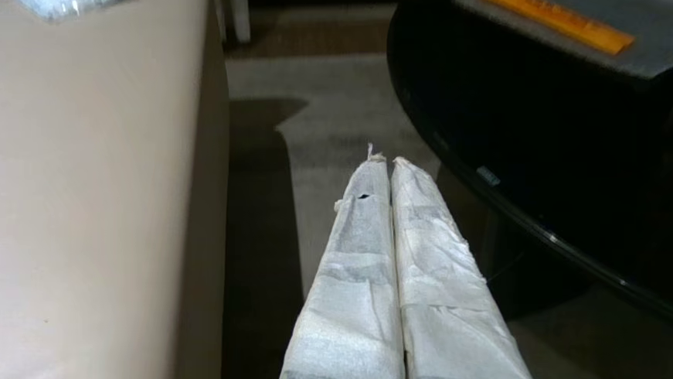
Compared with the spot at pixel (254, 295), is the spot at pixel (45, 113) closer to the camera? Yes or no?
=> yes
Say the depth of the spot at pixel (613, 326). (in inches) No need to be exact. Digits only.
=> 33
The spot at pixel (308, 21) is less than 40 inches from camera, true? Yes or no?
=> no
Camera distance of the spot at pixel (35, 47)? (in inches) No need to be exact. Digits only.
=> 24
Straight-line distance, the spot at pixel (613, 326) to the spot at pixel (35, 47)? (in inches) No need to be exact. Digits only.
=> 38
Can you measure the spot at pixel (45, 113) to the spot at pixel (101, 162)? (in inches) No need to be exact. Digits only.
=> 4
